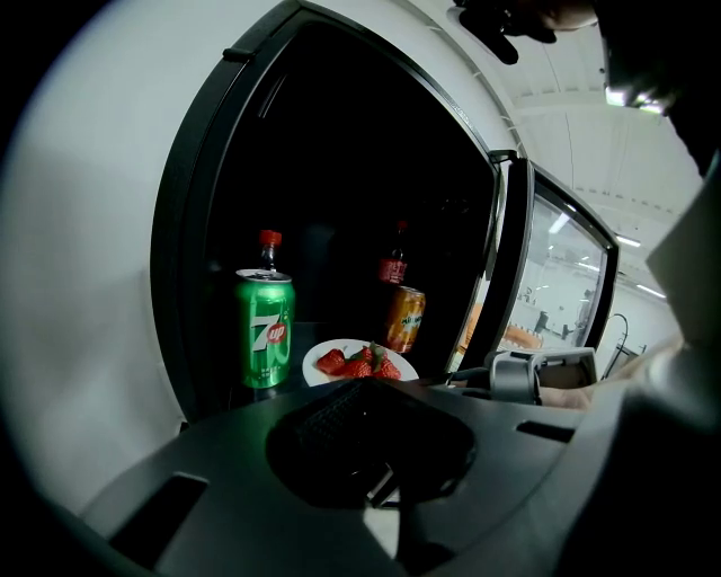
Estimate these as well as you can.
depth margin pixel (x=515, y=334) over the green can at (x=263, y=330) ... 114.3 centimeters
range to pixel (x=395, y=346) ... 28.2 centimeters
depth separation pixel (x=254, y=369) to pixel (x=451, y=361) ... 13.7 centimeters
measured distance pixel (x=515, y=334) to the green can at (x=263, y=330) ... 195.4 centimeters
distance from pixel (x=451, y=361) to pixel (x=301, y=398) ... 28.4 centimeters
